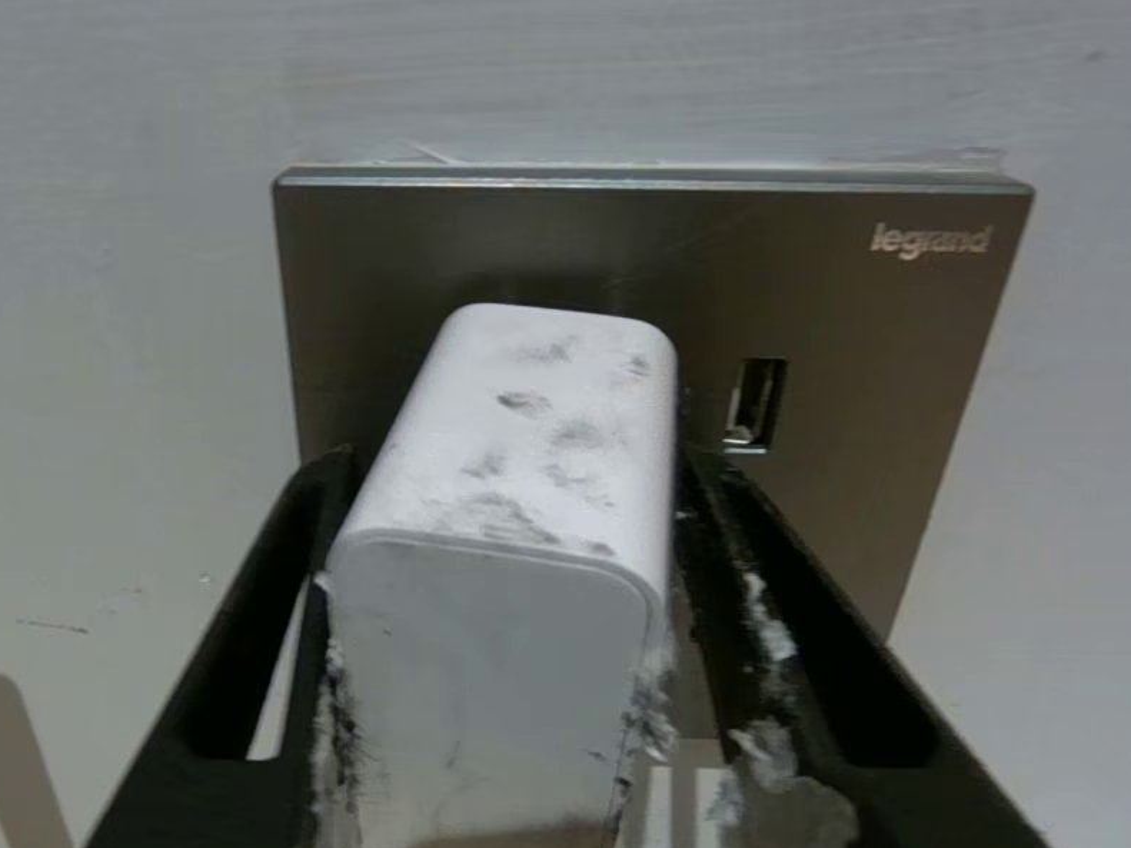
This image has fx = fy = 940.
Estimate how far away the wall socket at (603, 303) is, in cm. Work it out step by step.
Physical size ≈ 9.2 cm
Edges: (274, 205), (963, 411)
Apparent size = √((963 − 274)² + (411 − 205)²) = 719 px
Depth = focal length × physical size / apparent size = 940 × 9.2 / 719 = 12.0 cm
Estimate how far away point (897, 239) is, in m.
0.111
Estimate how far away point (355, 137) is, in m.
0.117
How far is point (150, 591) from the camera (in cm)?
15.2
